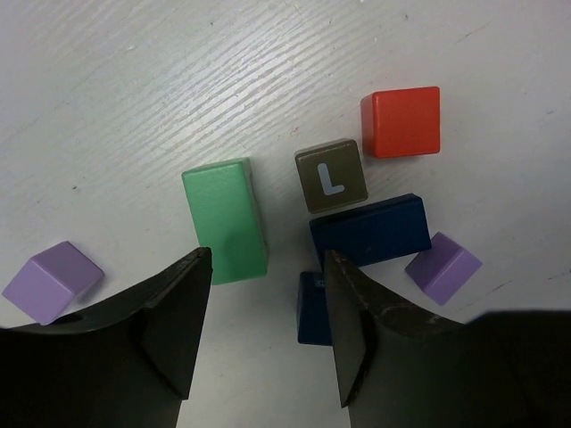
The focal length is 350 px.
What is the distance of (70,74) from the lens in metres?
0.18

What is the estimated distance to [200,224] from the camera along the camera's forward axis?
0.560 ft

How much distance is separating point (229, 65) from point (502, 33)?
0.454 feet

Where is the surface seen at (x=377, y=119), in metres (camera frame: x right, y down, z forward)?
(0.045, -0.044, 0.158)

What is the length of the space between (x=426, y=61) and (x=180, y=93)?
0.13 meters

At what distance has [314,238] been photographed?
0.19 m

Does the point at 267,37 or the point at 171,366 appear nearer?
the point at 171,366

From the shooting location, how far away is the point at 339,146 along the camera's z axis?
0.529ft

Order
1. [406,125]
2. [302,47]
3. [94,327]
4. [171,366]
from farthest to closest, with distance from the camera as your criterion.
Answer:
[302,47] → [406,125] → [171,366] → [94,327]

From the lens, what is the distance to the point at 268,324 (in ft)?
0.70

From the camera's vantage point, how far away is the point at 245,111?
18.6 cm

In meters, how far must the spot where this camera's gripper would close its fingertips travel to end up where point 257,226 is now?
0.03

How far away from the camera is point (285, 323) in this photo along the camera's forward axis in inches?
8.43

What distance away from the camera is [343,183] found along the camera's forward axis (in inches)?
6.48

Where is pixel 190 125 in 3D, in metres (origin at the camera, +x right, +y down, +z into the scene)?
(-0.048, -0.050, 0.188)

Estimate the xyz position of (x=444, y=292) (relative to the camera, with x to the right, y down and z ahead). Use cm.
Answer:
(8.4, 3.8, 17.6)

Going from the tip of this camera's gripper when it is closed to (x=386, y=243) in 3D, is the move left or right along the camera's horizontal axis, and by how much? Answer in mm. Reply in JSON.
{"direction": "right", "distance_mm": 63}

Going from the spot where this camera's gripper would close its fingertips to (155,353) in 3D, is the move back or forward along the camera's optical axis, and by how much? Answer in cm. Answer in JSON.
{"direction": "back", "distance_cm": 6.6}

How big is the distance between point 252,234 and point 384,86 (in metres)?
0.10

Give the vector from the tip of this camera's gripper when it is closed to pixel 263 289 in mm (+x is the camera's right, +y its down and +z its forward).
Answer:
(-4, 26, 60)

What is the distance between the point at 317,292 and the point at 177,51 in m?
0.14

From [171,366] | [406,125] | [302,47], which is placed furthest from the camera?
[302,47]

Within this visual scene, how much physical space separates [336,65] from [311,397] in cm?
20.1

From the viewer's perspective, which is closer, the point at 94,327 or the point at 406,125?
the point at 94,327

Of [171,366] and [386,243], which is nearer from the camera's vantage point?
[171,366]

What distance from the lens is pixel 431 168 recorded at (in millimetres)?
190
